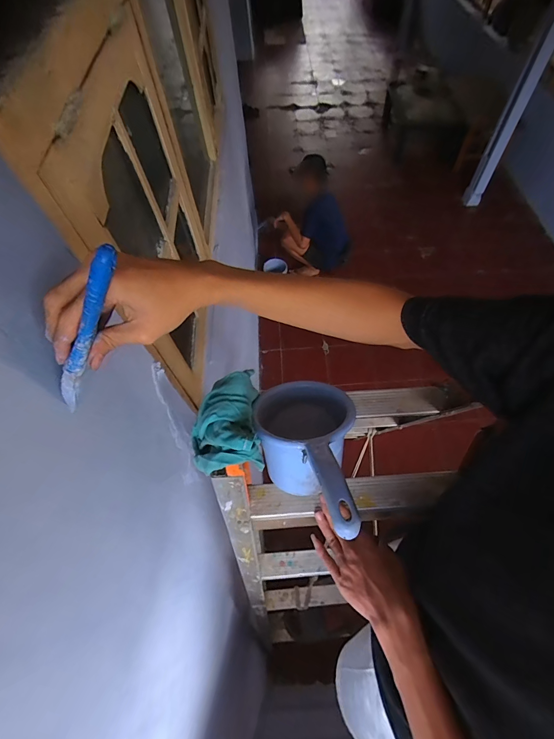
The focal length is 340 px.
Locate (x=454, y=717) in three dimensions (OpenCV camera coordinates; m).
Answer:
(0.159, 0.309, 0.291)

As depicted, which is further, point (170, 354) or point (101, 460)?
point (170, 354)

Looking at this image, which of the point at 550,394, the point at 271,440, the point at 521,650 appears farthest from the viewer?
the point at 271,440

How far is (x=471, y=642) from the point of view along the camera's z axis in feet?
0.844

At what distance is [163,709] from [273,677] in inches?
49.25

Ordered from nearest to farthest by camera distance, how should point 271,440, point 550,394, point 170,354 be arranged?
point 550,394 < point 271,440 < point 170,354

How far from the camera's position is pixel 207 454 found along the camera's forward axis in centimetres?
40.3

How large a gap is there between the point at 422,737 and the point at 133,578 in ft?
1.186

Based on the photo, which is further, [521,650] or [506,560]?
[506,560]

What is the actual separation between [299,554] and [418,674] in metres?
0.437

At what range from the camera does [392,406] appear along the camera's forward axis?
0.555 m

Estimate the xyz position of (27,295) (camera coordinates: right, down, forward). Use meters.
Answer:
(-0.201, -0.060, 0.296)

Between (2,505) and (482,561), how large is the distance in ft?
1.252

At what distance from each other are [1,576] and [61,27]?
53.3cm

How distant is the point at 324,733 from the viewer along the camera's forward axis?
107.9 centimetres

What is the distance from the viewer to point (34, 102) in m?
0.342

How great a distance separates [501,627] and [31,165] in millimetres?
548

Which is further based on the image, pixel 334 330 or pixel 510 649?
pixel 334 330

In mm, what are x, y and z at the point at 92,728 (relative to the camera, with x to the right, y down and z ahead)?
(-176, 348, 346)

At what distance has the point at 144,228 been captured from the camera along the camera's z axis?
0.862m

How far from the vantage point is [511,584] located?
23.7cm

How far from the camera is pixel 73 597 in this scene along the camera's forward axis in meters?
0.342

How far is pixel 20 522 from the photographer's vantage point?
0.912ft
